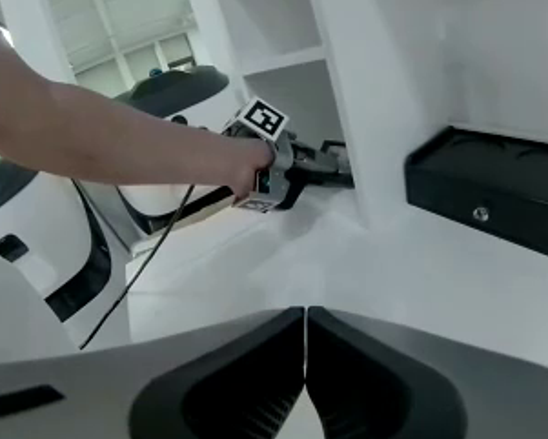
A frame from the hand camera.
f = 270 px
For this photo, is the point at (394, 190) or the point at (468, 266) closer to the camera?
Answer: the point at (468, 266)
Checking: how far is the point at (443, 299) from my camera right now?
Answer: 25.6 cm
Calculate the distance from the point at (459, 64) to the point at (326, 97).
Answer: 30.4 cm
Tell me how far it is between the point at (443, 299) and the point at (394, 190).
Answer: 17.8 cm
